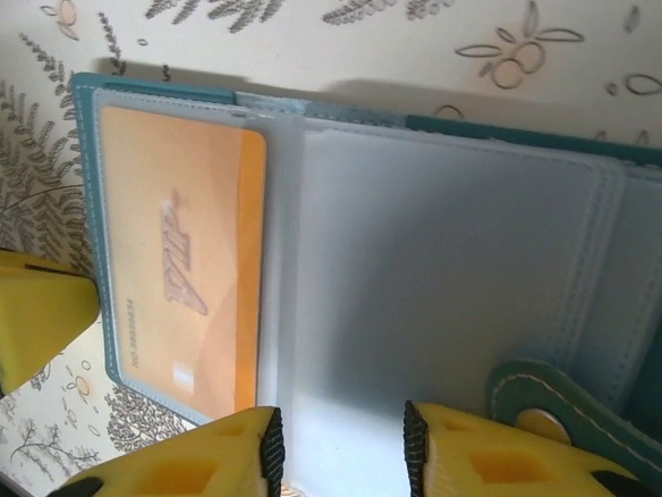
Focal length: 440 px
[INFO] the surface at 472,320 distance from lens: 3 in
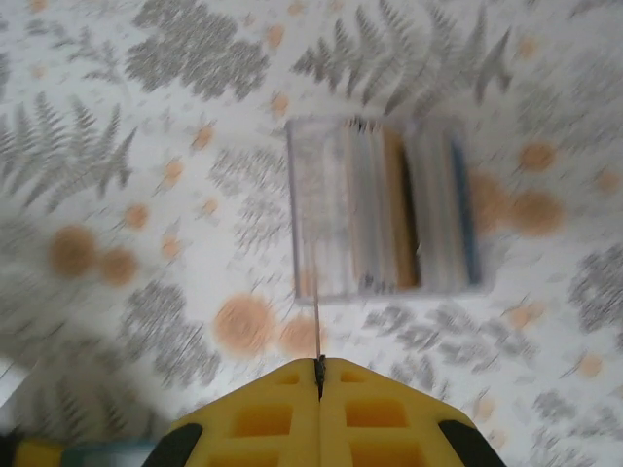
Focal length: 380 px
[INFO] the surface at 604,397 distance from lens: 9 in
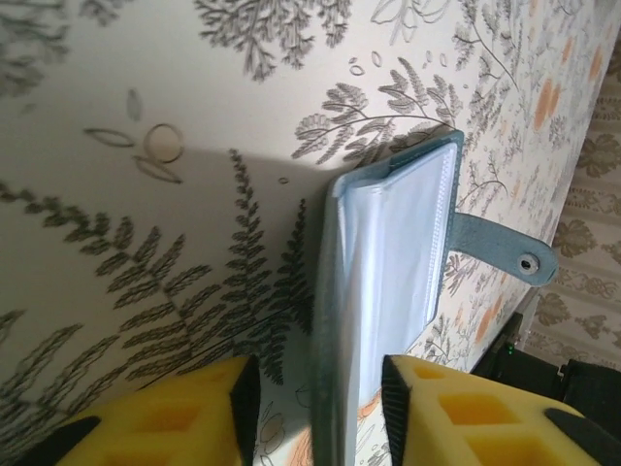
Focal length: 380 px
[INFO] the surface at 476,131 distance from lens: 8 in
